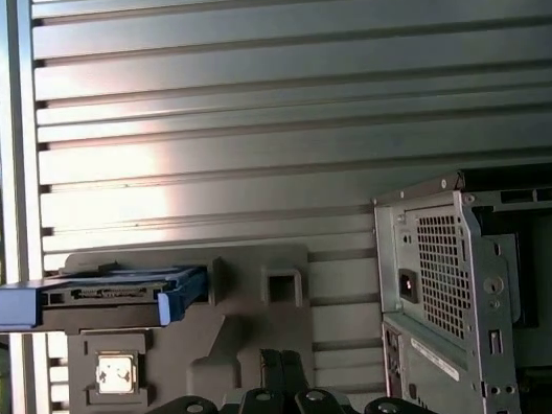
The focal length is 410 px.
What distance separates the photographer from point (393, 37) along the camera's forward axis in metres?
0.39

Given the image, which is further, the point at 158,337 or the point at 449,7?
the point at 449,7

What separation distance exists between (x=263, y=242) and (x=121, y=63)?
213 mm

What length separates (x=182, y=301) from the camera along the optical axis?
8.75 inches

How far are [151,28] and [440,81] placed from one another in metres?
0.27

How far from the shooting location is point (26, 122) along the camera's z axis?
373mm

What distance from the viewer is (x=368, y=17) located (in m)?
0.39

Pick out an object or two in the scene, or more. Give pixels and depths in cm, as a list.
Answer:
- grey holder block [244,316]: 36.3 cm
- disk [76,300]: 21.4 cm

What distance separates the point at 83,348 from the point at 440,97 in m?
0.39

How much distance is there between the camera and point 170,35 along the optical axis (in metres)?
0.38

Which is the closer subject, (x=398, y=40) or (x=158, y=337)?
(x=158, y=337)

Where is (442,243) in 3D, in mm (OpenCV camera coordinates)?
(105, 23, 267)

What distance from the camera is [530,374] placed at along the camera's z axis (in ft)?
1.14

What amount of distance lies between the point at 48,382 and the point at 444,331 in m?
0.34

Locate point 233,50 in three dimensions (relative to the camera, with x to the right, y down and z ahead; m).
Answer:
(-0.040, -0.145, 0.383)

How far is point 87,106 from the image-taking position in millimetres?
376

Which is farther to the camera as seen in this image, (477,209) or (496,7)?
(496,7)

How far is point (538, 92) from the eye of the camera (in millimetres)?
387
